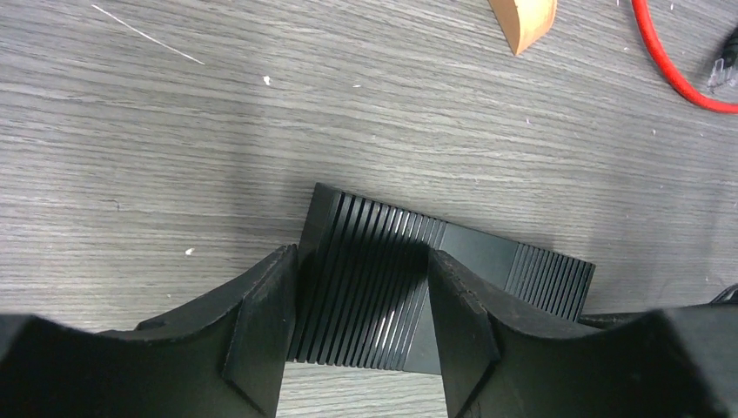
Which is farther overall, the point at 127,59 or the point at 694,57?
the point at 694,57

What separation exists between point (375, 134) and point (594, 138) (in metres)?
0.131

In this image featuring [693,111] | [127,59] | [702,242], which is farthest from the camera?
[702,242]

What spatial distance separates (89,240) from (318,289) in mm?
83

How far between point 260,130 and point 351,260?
0.204 ft

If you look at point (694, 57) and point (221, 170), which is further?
point (694, 57)

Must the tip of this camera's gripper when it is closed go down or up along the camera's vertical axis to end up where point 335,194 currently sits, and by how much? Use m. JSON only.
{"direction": "up", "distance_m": 0.024}

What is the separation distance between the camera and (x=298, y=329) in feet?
0.448

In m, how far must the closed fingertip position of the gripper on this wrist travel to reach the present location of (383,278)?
0.012

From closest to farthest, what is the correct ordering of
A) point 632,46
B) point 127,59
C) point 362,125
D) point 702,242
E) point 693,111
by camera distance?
point 127,59
point 362,125
point 632,46
point 693,111
point 702,242

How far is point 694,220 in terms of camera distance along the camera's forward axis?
248mm

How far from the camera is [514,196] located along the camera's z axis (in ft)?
0.636

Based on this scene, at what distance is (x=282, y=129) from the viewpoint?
0.150 metres

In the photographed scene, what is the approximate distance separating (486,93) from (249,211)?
4.80 inches

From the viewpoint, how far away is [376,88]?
16.1 centimetres

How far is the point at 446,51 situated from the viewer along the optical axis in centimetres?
17.0

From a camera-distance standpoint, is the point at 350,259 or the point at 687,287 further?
the point at 687,287

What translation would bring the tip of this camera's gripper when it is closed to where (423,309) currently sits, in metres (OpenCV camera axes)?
(0.025, 0.023, 0.006)

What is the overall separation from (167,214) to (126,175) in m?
0.019

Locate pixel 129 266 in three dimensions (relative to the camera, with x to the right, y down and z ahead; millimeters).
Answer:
(-89, 20, 138)

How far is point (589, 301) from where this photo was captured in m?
0.224

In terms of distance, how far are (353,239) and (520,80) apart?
0.392 feet

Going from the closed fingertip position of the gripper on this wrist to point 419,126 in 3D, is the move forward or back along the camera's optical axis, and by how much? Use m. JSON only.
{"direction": "forward", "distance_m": 0.021}

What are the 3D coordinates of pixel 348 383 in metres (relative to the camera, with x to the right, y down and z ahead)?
(-0.009, 0.081, 0.176)

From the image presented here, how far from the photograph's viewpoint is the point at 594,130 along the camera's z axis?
0.679 feet

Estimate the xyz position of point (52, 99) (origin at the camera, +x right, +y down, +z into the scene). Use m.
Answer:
(-0.105, -0.037, 0.123)

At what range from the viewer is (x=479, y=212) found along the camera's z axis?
0.188 metres
